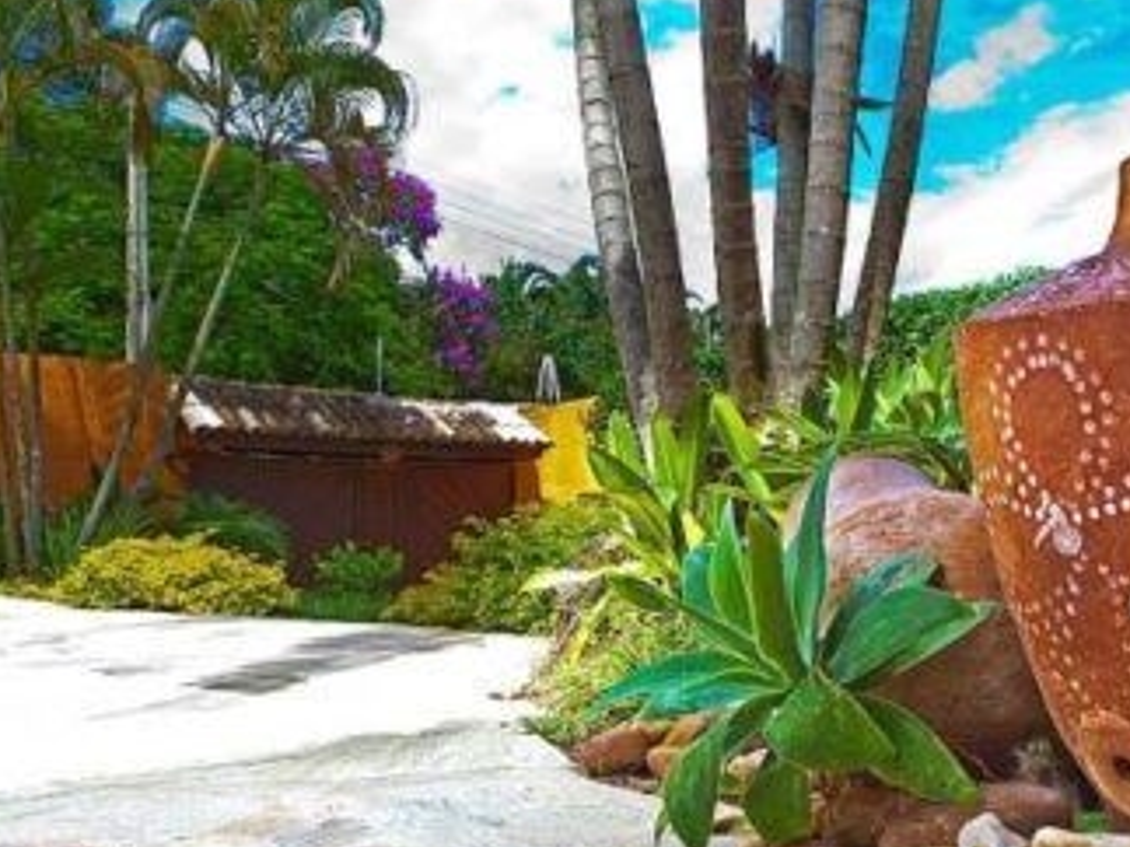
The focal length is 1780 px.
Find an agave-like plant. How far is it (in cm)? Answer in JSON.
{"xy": [795, 673], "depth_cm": 261.2}
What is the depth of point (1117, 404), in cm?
221.2
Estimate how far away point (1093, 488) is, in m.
2.239
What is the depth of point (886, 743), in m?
2.455
